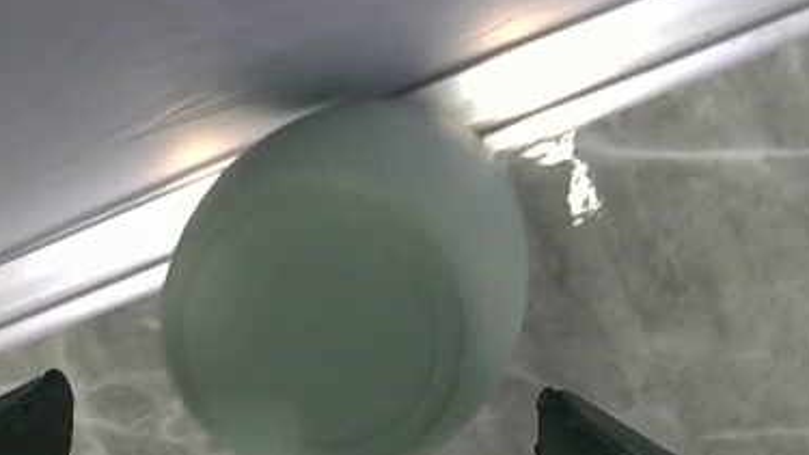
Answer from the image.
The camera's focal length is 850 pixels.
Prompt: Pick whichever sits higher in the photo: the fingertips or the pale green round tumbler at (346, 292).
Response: the pale green round tumbler at (346, 292)

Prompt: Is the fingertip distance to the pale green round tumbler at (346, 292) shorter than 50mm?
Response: yes

